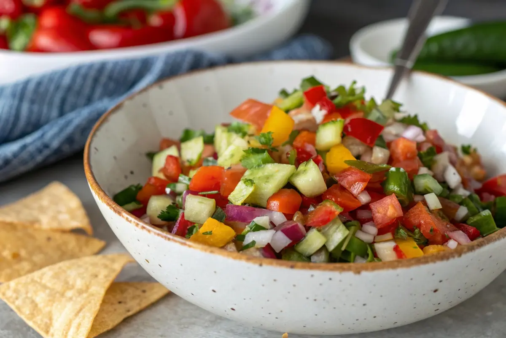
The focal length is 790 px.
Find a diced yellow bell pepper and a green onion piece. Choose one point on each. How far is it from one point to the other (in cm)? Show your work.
Diced yellow bell pepper: at (213, 233), depth ≈ 29.6 cm
Green onion piece: at (367, 166), depth ≈ 31.8 cm
Gap across the image ≈ 6.6 cm
Depth gap = 31.8 - 29.6 = 2.2 cm
Straight-line distance = sqrt(gap across the image^2 + depth gap^2) = sqrt(6.6^2 + 2.2^2) = 7.0 cm
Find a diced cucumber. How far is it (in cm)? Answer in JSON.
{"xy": [267, 181], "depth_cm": 31.1}
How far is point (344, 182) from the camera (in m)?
0.314
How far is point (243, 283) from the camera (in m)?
0.281
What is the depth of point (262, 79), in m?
0.442
